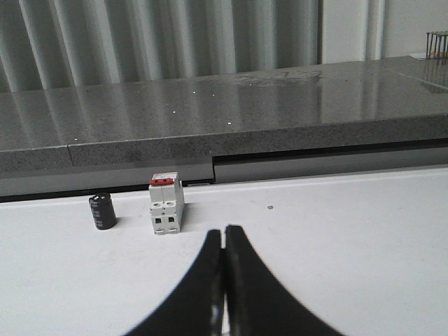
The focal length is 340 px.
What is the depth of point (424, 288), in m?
0.348
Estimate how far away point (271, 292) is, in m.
0.075
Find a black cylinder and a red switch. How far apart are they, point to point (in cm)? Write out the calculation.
Black cylinder: pixel (102, 211), depth ~ 48.8 cm
Red switch: pixel (166, 204), depth ~ 46.2 cm
Offset across the image ~ 9.5 cm
Depth offset = 48.8 - 46.2 = 2.6 cm
Straight-line distance = sqrt(offset across the image**2 + depth offset**2) = sqrt(9.5**2 + 2.6**2) = 9.8 cm
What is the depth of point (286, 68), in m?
1.091
